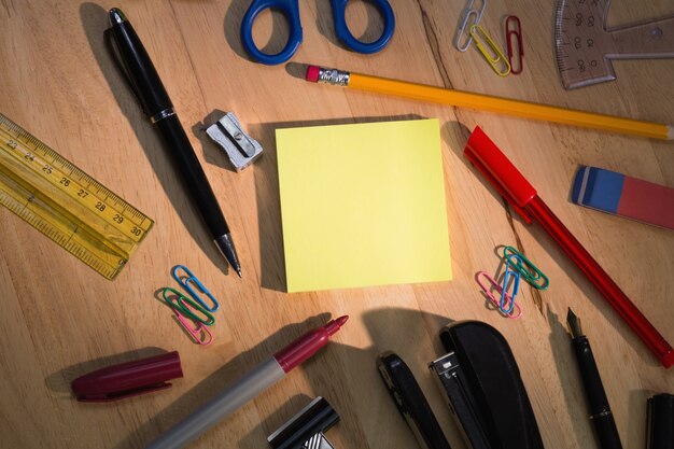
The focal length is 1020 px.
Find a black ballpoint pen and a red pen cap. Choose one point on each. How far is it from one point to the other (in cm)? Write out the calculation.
Black ballpoint pen: pixel (168, 128), depth ≈ 46.7 cm
Red pen cap: pixel (128, 378), depth ≈ 45.2 cm
Difference across the image ≈ 11.4 cm
Depth difference = 46.7 − 45.2 = 1.5 cm
Distance = √(difference across the image² + depth difference²) = √(11.4² + 1.5²) = 11.5 cm
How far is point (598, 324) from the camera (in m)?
0.477
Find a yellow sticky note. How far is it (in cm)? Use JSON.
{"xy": [364, 206], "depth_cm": 47.6}
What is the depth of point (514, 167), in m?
0.476
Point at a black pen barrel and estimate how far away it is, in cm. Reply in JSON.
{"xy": [192, 173], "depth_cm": 46.6}
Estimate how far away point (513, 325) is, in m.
0.475
